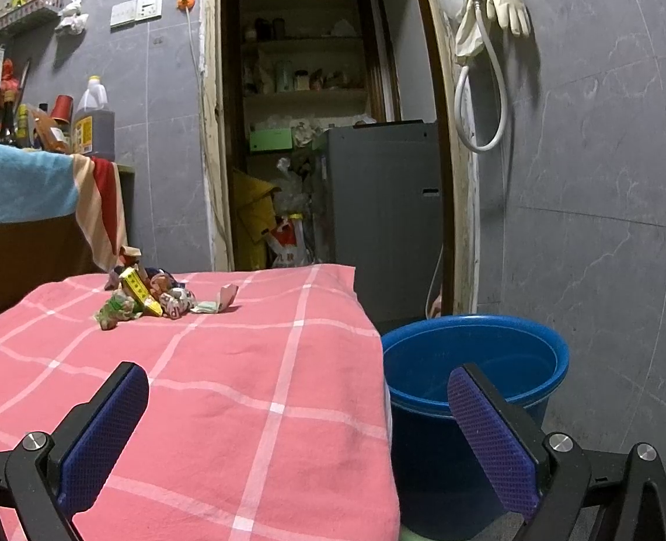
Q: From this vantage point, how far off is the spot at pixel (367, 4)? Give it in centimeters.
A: 186.4 cm
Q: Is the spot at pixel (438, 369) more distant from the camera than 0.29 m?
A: yes
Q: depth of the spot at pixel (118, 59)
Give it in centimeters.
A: 76.0 cm
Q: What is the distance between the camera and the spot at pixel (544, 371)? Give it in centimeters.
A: 40.5 cm
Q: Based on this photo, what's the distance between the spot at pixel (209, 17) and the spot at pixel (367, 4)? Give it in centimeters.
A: 159.6 cm
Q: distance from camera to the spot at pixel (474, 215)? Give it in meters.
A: 0.978 m
